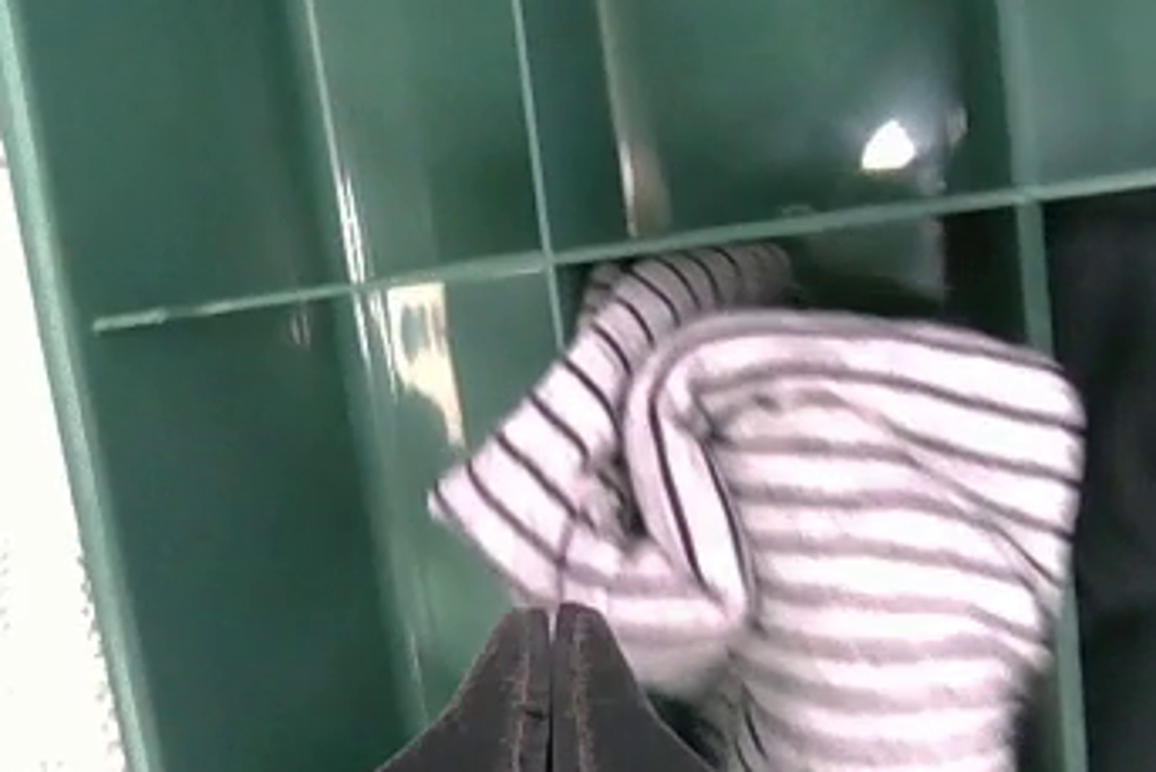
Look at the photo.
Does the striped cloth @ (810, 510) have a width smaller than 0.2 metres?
yes
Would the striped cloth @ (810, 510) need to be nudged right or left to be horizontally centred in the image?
left
